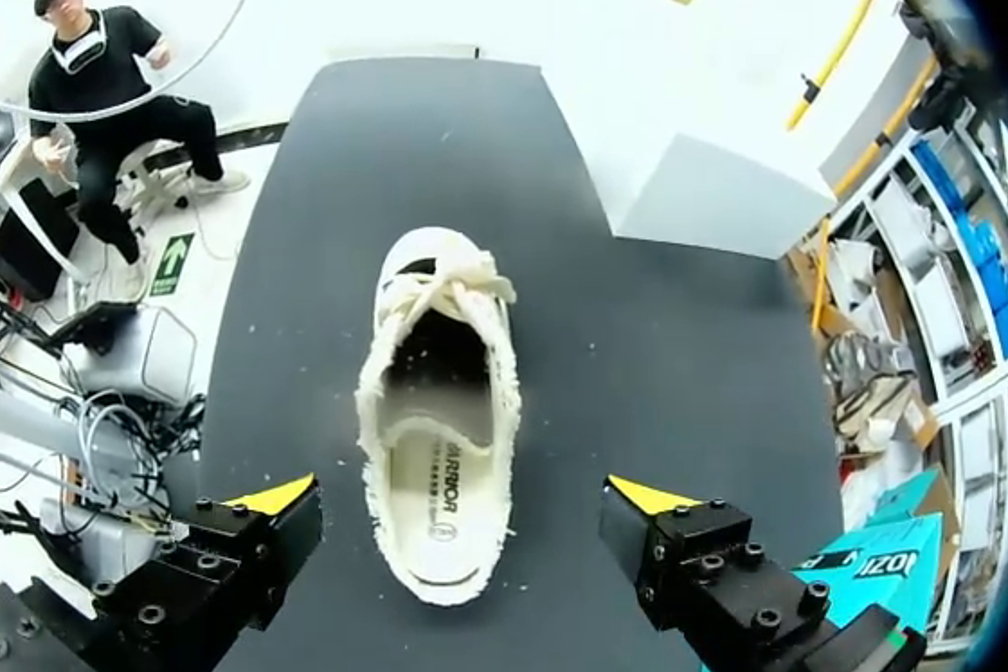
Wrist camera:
> Can you estimate how wide the shoe @ 436,400 actually is (centimetres)? No need to be exact.
8 centimetres
> How far does the shoe @ 436,400 lie from the point of view of this shot (centimetres)? No need to be exact.
21 centimetres
